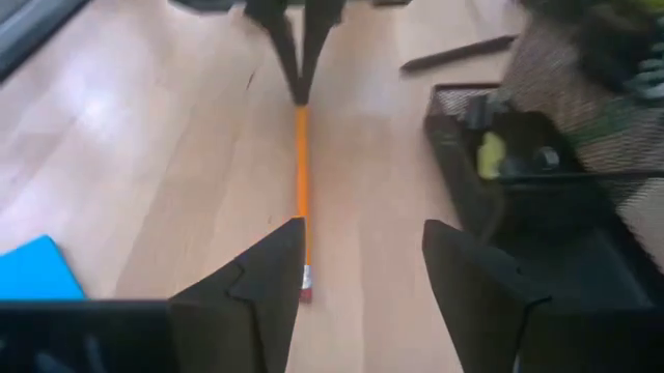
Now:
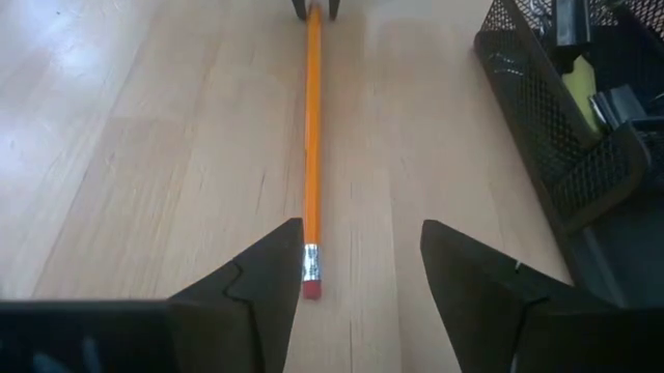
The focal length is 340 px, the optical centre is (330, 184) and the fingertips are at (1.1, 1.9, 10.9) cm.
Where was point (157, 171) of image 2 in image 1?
[197, 216]
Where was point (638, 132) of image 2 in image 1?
[500, 184]
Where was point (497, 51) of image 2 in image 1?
[439, 129]
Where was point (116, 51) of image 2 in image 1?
[165, 134]
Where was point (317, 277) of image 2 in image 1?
[309, 286]
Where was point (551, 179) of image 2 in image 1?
[471, 219]
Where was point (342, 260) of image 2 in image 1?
[327, 278]
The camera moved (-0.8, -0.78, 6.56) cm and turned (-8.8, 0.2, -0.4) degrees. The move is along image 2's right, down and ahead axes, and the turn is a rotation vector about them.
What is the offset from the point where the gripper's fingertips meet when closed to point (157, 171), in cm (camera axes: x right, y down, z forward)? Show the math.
Same point in image 1: (197, 216)
Lens distortion: small
Without the rotation = (197, 216) rotated by (8.8, -0.2, 0.4) degrees = (196, 163)
Shift in x = 196 − 157 = 39 px
Pixels from centre = 196 − 330 = -134 px
Depth = (focal length × move right − pixels from centre × move ahead) / shift = (340 × (-0.8) − (-134) × 6.56) / 39 = (-272 − (-879.04)) / 39 = 607.04 / 39 = 15.6 cm
Right of the camera = (x − centre x) × depth / focal length = (157 − 330) × 15.6 / 340 = -7.9 cm
Down from the camera = (y − centre y) × depth / focal length = (171 − 184) × 15.6 / 340 = -0.6 cm
Offset = (right, down, depth) − fingertips = (-7.9, -0.6, 15.6) − (1.1, 1.9, 10.9) = (-9.0, -2.5, 4.7) cm
Between the fingers? no
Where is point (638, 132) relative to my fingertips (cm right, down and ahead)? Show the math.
Same point in image 1: (500, 184)
Lens distortion: small
Without the rotation = (500, 184) rotated by (8.8, -0.2, 0.4) degrees = (501, 133)
Shift in x = 501 − 638 = -137 px
Pixels from centre = 501 − 330 = 171 px
Depth = (focal length × move right − pixels from centre × move ahead) / shift = (340 × (-0.8) − 171 × 6.56) / (-137) = (-272 − 1121.76) / (-137) = -1393.76 / (-137) = 10.2 cm
Right of the camera ≈ 9.4 cm
Down from the camera ≈ -1.6 cm
Offset = (right, down, depth) − fingertips = (9.4, -1.6, 10.2) − (1.1, 1.9, 10.9) = (8.3, -3.5, -0.7) cm
Between the fingers? no
